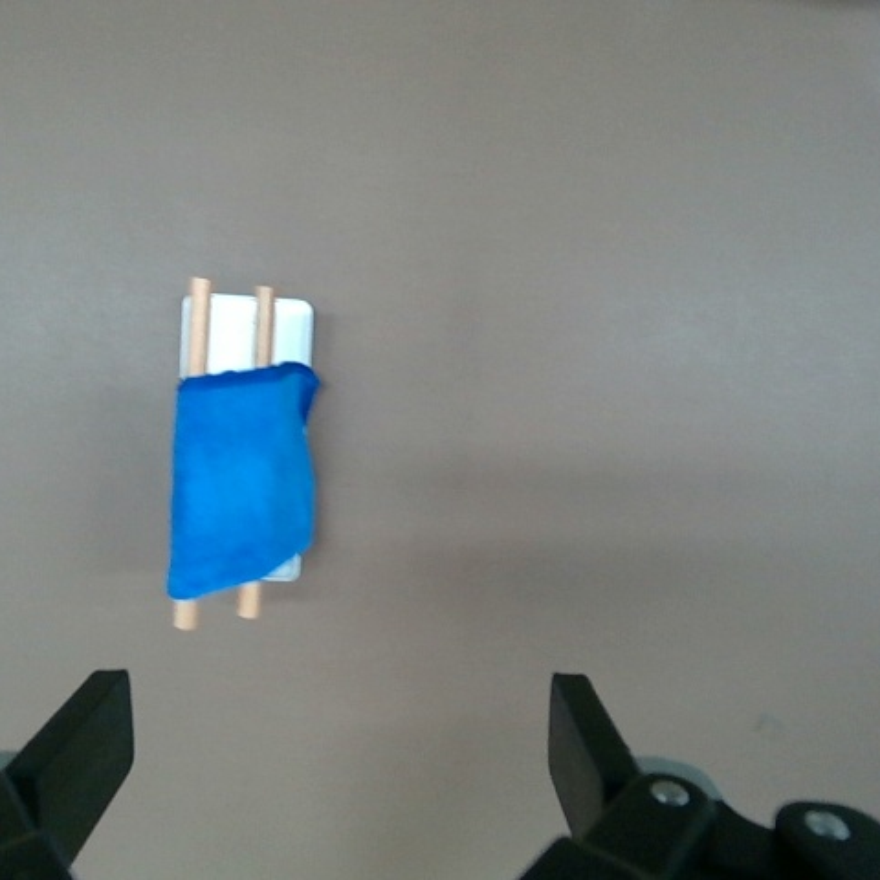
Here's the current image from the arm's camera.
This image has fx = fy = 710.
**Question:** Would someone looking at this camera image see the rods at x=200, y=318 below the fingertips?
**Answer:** No

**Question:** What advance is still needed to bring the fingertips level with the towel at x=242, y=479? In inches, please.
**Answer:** 13.1

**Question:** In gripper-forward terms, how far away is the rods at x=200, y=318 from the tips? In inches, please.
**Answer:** 12.3

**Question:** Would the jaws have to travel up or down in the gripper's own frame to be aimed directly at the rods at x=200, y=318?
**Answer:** up

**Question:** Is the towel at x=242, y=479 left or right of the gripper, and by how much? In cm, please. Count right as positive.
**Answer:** -8.9

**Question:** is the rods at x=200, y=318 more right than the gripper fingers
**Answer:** No

